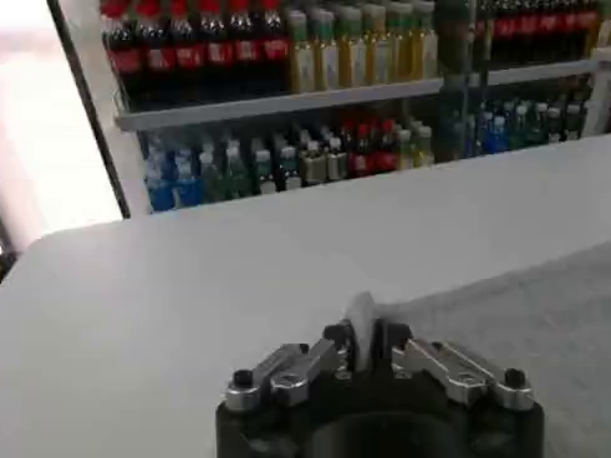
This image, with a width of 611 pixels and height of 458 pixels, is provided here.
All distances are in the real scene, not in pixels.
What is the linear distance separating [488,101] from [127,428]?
4.834 ft

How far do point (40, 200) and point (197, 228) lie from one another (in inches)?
64.88

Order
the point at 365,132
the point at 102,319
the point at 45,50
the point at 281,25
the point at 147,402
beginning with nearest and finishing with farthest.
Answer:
the point at 147,402 → the point at 102,319 → the point at 281,25 → the point at 365,132 → the point at 45,50

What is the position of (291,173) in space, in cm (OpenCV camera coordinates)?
(-3.7, -15.9, 119.9)

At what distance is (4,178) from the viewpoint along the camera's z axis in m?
1.64

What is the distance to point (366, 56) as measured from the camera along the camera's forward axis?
1110 mm

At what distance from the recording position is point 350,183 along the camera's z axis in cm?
41.5

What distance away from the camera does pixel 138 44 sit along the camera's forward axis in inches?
39.41

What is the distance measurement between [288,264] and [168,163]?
3.270 ft

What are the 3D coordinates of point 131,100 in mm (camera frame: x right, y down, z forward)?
(-432, -321, 1066)

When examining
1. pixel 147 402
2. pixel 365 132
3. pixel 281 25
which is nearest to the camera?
pixel 147 402

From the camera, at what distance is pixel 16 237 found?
174.6 centimetres

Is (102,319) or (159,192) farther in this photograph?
(159,192)

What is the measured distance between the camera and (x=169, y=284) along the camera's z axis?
11.58 inches

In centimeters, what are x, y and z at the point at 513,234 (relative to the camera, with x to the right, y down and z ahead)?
(16.1, 0.4, 30.4)

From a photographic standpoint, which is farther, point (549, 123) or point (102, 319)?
point (549, 123)

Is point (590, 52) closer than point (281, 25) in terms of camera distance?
No

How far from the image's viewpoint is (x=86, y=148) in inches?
64.92

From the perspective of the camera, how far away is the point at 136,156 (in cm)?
126.0

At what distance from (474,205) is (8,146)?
177.2 cm

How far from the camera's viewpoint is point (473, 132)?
3.695ft

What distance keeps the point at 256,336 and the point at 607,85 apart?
51.09 inches

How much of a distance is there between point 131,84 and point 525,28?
3.653 ft
